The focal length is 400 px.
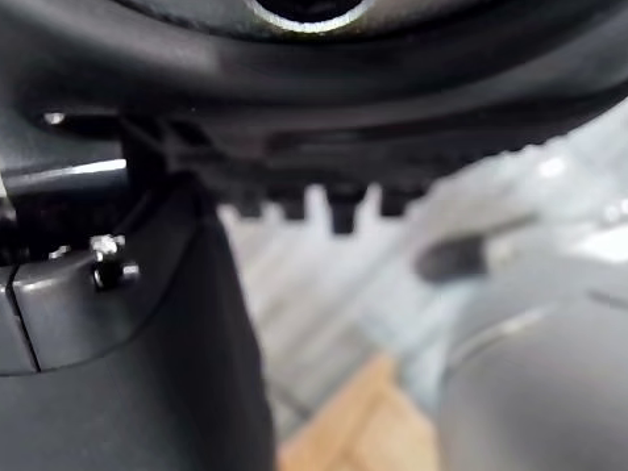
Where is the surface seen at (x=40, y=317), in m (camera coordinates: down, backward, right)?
(0.011, -0.049, -0.036)

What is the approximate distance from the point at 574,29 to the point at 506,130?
1.8cm

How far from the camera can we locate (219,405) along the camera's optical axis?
2.56 inches

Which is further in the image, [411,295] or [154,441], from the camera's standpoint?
[411,295]

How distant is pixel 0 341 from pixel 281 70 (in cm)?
5.1

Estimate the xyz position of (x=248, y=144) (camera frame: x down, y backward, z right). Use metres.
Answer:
(-0.015, -0.064, -0.011)

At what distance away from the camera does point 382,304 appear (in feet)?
2.112

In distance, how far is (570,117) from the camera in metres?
0.066

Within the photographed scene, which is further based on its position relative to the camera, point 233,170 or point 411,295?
point 411,295

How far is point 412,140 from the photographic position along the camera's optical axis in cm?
6.6

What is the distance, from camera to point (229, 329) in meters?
0.070

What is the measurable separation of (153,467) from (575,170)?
2.103 feet

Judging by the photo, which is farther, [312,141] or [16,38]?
[312,141]

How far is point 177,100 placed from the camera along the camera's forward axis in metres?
0.050

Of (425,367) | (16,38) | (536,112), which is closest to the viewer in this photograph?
(16,38)

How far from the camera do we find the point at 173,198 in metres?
0.061

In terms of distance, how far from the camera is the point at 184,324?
0.060m

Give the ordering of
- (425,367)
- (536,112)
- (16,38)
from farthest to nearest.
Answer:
(425,367) → (536,112) → (16,38)

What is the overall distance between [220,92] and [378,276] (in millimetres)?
612

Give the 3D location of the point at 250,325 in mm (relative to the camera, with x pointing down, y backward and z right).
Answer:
(19, -81, -13)

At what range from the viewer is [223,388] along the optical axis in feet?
0.219

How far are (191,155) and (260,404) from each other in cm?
5.1
